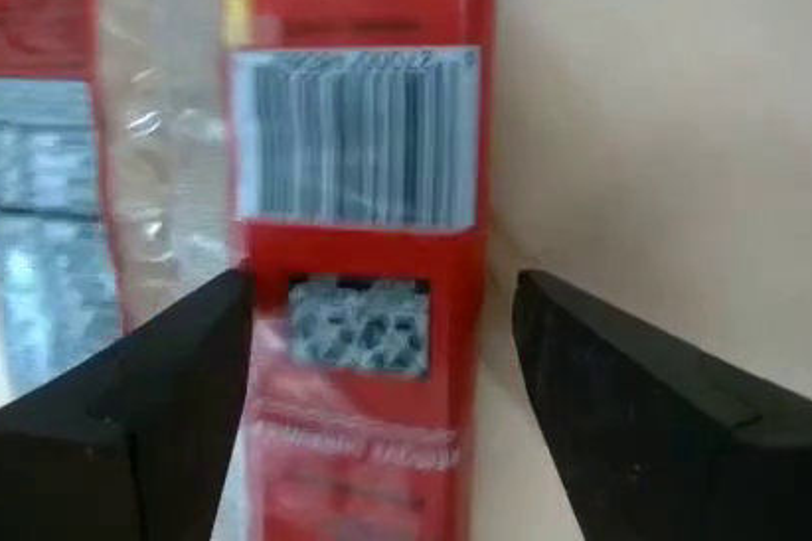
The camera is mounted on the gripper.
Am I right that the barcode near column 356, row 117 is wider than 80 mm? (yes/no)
No
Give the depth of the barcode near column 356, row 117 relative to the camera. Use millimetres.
97 mm
